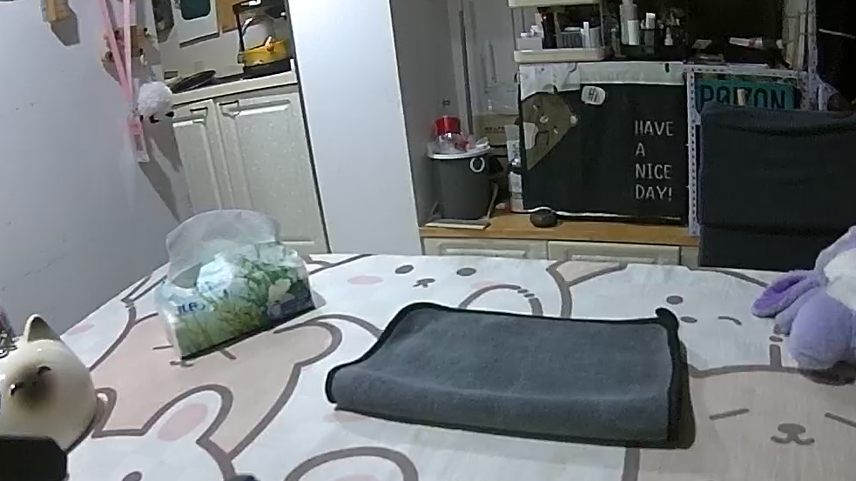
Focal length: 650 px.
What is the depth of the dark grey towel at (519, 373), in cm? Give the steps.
True size ≈ 30.5 cm
Edge pixels: (333, 370), (685, 377)
Size in pixels = √((685 - 333)² + (377 - 370)²) = 352 px
Distance = focal length × true size / size in pixels = 650 × 30.5 / 352 = 56.3 cm
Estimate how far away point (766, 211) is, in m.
1.261
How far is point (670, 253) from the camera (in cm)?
221.9
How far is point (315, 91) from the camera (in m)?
2.345
